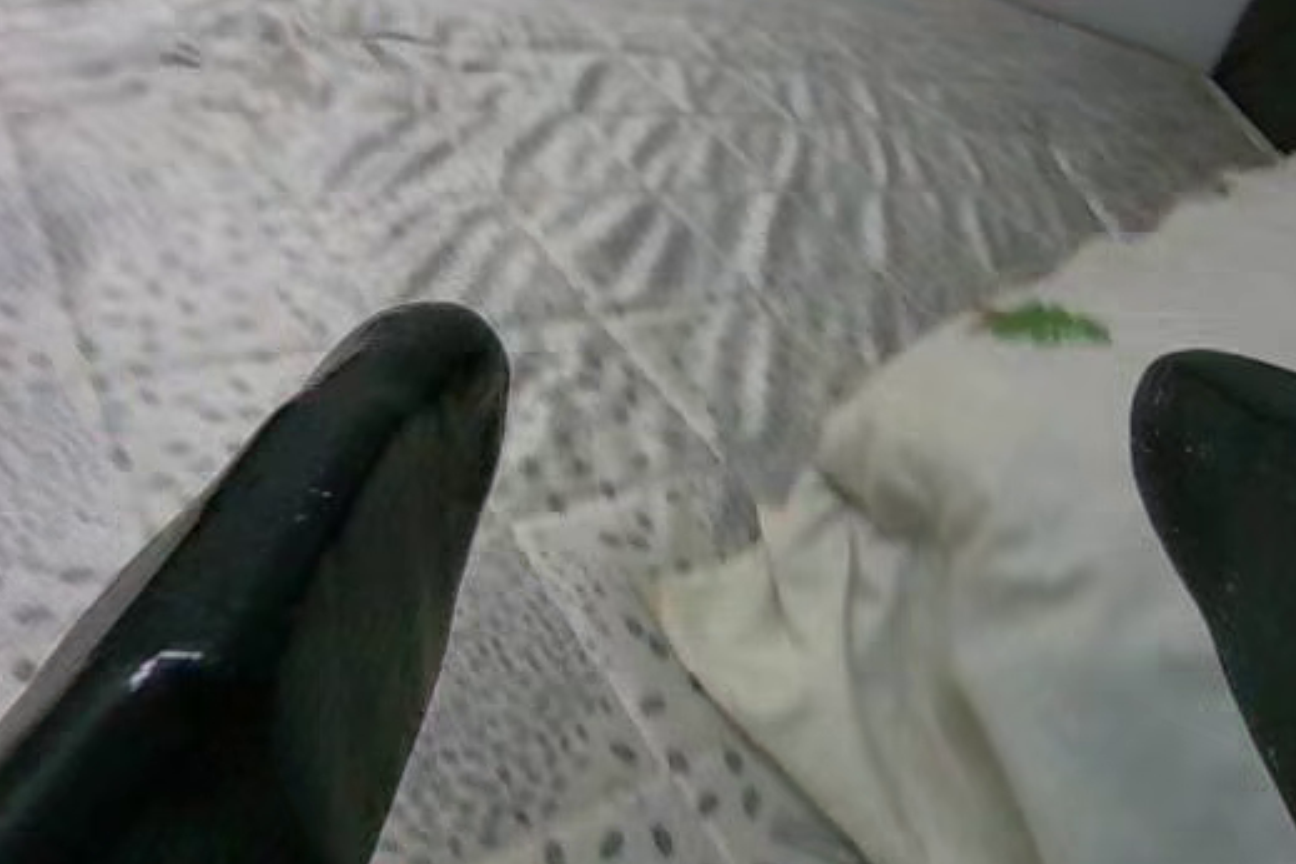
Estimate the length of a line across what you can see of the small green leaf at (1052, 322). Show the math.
True span: about 4.1 cm
Edge pixels: (980, 322), (1099, 322)
Apparent span = 1099 - 980 = 119 px
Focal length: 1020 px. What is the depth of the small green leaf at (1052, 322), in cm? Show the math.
Depth = focal length * true span / apparent span = 1020 * 4.1 / 119 = 35.1 cm
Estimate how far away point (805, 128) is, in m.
0.750
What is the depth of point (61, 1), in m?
0.540
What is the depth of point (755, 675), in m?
0.329
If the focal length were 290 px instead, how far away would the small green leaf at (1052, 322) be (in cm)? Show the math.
Depth = focal length * true span / apparent span = 290 * 4.1 / 119 = 10.0 cm
